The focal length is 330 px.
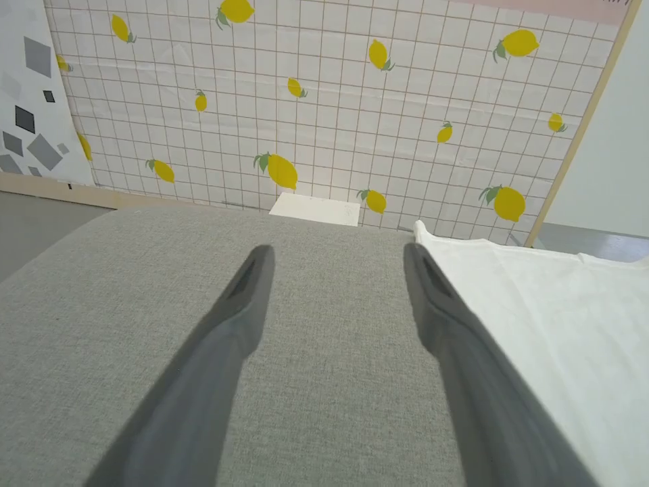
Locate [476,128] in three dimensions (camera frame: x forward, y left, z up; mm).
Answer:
(749, -348, 265)

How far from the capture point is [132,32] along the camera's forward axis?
73.3cm

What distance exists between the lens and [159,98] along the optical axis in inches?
32.04

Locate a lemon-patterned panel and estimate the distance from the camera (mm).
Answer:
[334,102], 763 mm

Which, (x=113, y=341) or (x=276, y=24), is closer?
(x=113, y=341)

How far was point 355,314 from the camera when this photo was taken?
0.853 feet

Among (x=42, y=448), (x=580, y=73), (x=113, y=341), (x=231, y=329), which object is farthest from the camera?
(x=580, y=73)

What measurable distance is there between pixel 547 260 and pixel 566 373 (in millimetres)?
169

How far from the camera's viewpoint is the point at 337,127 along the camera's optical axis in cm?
79.3

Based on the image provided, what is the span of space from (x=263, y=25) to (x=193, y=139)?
0.337 m

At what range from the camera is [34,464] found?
162mm

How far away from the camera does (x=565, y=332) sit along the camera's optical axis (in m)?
0.257

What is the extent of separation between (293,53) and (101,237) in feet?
1.909

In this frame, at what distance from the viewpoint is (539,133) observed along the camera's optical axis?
0.735 metres

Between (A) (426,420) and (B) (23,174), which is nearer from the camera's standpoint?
(A) (426,420)

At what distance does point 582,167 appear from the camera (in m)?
0.908

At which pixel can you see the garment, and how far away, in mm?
(605, 338), 255 mm

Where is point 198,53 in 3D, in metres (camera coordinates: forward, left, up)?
(0.742, 0.290, 0.437)

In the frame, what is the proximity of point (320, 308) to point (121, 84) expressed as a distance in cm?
86.5
